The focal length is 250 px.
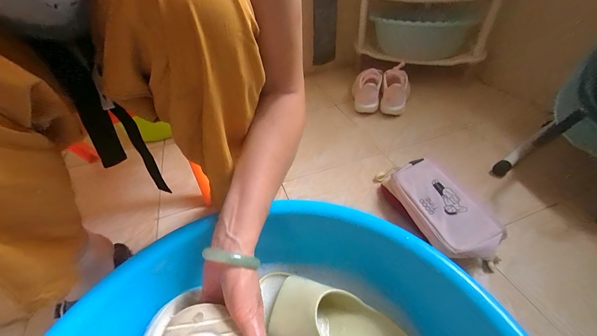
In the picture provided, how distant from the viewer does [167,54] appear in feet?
0.64

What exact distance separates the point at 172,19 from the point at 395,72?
0.81 meters

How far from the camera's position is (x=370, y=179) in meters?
0.64

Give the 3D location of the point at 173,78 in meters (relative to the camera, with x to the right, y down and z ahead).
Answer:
(-0.107, -0.076, 0.215)

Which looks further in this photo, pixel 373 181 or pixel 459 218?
pixel 373 181

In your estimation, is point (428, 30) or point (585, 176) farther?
point (428, 30)

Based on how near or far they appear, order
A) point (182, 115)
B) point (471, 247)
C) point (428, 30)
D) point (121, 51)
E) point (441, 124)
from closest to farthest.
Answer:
point (121, 51)
point (182, 115)
point (471, 247)
point (428, 30)
point (441, 124)

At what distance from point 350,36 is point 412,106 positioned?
39.3 centimetres

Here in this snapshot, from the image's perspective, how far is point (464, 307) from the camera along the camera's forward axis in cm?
27.5

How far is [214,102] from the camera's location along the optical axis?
240mm

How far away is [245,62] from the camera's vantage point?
0.765 ft

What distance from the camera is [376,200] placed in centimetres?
58.4

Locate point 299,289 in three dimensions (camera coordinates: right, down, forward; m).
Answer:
(0.002, 0.176, 0.365)

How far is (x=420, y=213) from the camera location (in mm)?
487

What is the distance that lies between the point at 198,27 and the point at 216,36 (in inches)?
0.60

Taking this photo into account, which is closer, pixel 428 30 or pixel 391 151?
pixel 391 151

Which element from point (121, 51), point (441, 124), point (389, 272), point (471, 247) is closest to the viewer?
point (121, 51)

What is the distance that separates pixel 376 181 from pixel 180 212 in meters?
0.48

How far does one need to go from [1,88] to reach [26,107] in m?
0.02

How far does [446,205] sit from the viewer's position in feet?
1.59

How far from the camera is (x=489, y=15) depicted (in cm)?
76.3

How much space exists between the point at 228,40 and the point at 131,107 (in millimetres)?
150

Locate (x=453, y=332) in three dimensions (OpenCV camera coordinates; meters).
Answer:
(0.177, 0.189, 0.288)
